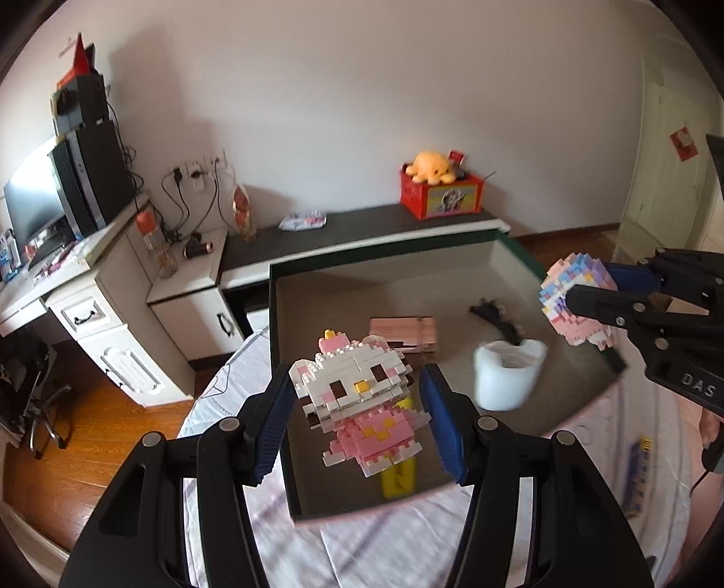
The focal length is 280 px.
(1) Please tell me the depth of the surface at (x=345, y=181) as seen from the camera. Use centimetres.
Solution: 112.9
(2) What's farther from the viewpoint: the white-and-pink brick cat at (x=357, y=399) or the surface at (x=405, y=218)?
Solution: surface at (x=405, y=218)
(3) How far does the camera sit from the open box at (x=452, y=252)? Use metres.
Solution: 0.317
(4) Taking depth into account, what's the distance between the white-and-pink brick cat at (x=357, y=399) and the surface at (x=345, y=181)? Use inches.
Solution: 46.1
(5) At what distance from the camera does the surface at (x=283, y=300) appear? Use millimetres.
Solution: 274
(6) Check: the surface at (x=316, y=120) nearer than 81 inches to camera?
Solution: Yes.
